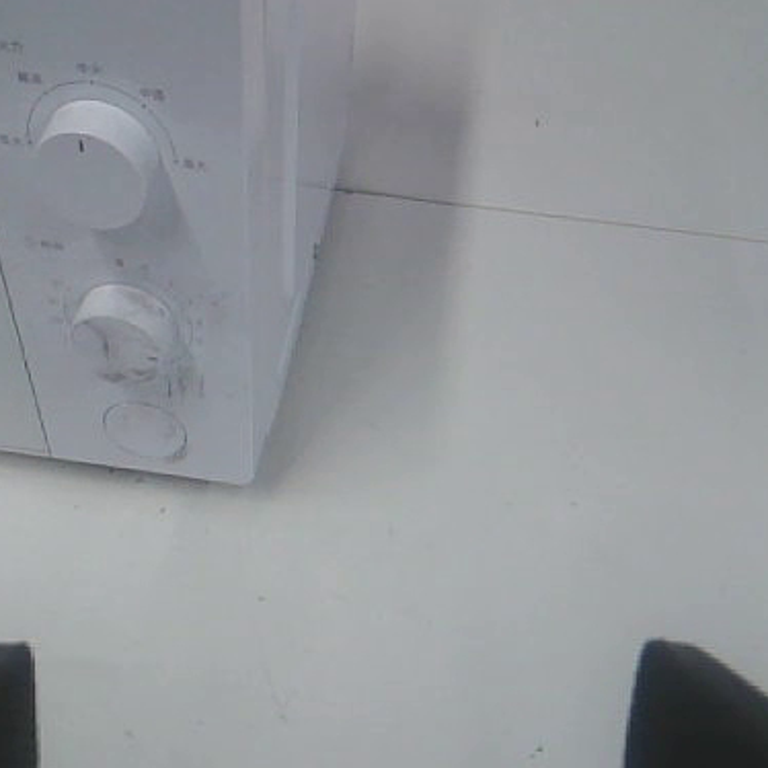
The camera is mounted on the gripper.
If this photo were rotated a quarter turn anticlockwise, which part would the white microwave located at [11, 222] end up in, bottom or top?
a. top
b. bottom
b.
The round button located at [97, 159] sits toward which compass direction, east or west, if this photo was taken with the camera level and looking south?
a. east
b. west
a.
